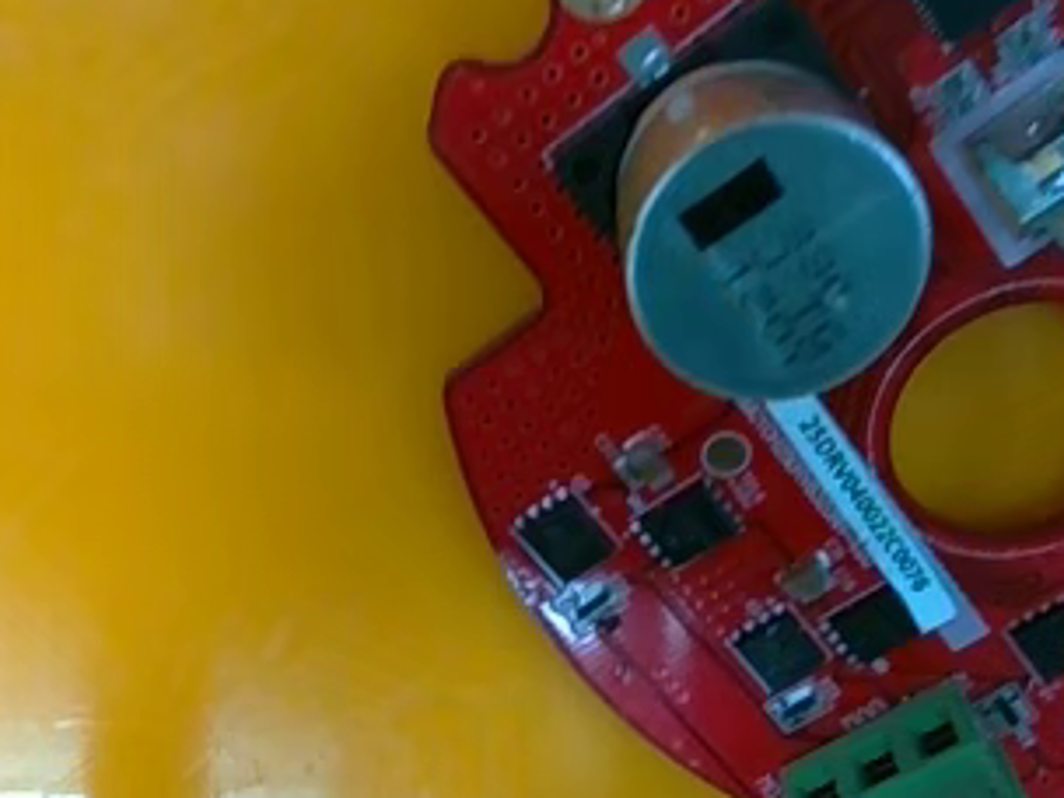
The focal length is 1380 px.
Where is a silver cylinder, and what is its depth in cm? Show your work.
Pixel: (747, 229)
Edge pixels: (773, 64), (773, 397)
Apparent size = 397 - 64 = 333 px
True size ~ 1.9 cm
Distance from the camera = focal length * true size / apparent size = 1380 * 1.9 / 333 = 7.9 cm
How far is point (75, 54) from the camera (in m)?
0.09
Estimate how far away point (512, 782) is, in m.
0.11
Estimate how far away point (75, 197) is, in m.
0.09
